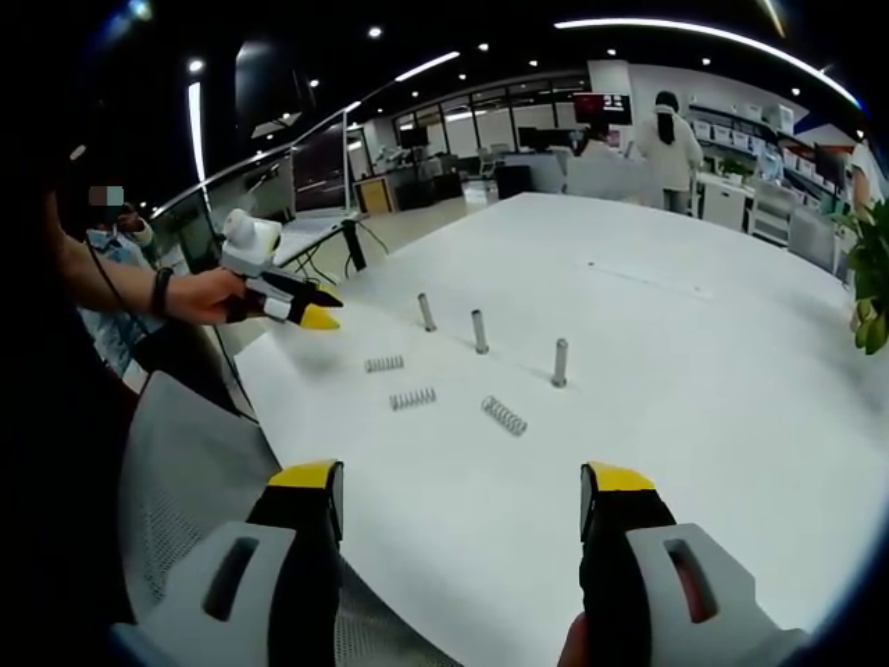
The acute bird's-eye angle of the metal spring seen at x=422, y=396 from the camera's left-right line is 8 degrees.
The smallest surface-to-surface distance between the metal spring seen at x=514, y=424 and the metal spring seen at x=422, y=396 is 0.06 m.
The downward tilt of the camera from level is 35 degrees.
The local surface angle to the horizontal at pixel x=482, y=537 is 0 degrees.
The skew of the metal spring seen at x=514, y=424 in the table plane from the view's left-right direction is 55 degrees.
